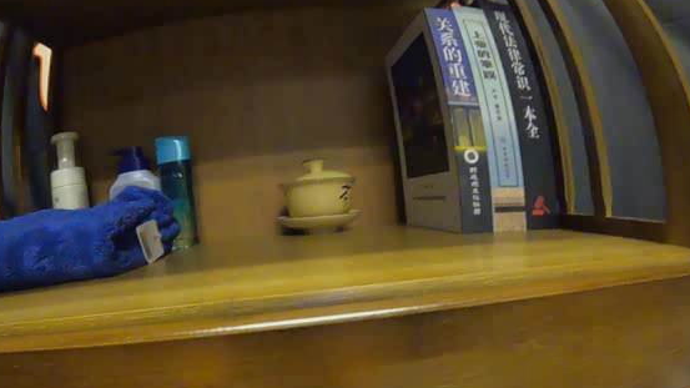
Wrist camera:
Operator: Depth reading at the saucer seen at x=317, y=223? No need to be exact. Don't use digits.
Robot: nineteen inches
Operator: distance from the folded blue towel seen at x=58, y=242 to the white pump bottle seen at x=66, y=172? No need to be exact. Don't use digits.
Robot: eleven inches
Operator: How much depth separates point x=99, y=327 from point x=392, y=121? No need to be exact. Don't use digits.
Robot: nineteen inches
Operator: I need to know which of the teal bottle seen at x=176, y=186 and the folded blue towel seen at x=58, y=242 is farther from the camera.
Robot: the teal bottle
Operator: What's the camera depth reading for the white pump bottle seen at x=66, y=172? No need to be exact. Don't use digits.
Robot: nineteen inches
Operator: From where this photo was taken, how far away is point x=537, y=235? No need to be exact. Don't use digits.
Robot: thirteen inches
